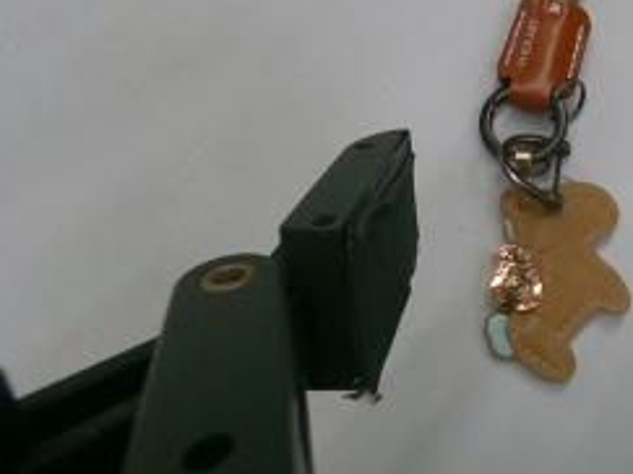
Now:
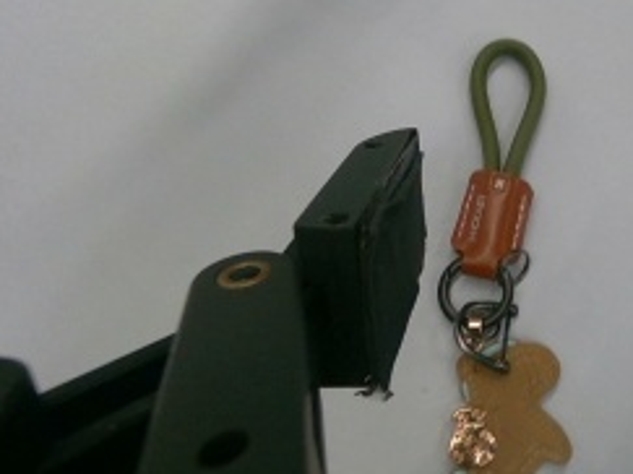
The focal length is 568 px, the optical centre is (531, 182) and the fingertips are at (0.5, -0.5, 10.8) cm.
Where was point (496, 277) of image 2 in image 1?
[548, 108]
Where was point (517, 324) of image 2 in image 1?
[570, 162]
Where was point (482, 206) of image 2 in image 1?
[534, 31]
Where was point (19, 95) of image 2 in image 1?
out of view
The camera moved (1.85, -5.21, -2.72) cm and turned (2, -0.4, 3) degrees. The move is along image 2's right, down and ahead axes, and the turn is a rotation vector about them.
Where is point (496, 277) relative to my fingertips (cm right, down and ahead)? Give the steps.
In image 1: (548, 108)
Lens distortion: small
Without the rotation = (548, 108) rotated by (-2, 0.4, -3) degrees = (549, 127)
Parallax in y = 127 - 277 = -150 px
Pixels from centre = 127 - 182 = -55 px
Depth = (focal length · move down - pixels from centre · move ahead) / parallax = (568 · (-5.21) - (-55) · (-2.72)) / (-150) = (-2959.28 - 149.6) / (-150) = -3108.88 / (-150) = 20.7 cm
Right of the camera = (x - centre x) · depth / focal length = (496 - 531) · 20.7 / 568 = -1.3 cm
Down from the camera = (y - centre y) · depth / focal length = (277 - 182) · 20.7 / 568 = 3.5 cm
Offset = (right, down, depth) - fingertips = (-1.3, 3.5, 20.7) - (0.5, -0.5, 10.8) = (-1.8, 4.0, 9.9) cm
Is that point where the fingertips would close? no
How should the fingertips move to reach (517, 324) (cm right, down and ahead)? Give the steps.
In image 1: (570, 162)
Lens distortion: small
Without the rotation = (570, 162) rotated by (-2, 0.4, -3) degrees = (573, 180)
Parallax in y = 180 - 324 = -144 px
Pixels from centre = 180 - 182 = -2 px
Depth = (focal length · move down - pixels from centre · move ahead) / parallax = (568 · (-5.21) - (-2) · (-2.72)) / (-144) = (-2959.28 - 5.44) / (-144) = -2964.72 / (-144) = 20.6 cm
Right of the camera = (x - centre x) · depth / focal length = (517 - 531) · 20.6 / 568 = -0.5 cm
Down from the camera = (y - centre y) · depth / focal length = (324 - 182) · 20.6 / 568 = 5.2 cm
Offset = (right, down, depth) - fingertips = (-0.5, 5.2, 20.6) - (0.5, -0.5, 10.8) = (-1.0, 5.7, 9.8) cm
Is that point where the fingertips would close? no
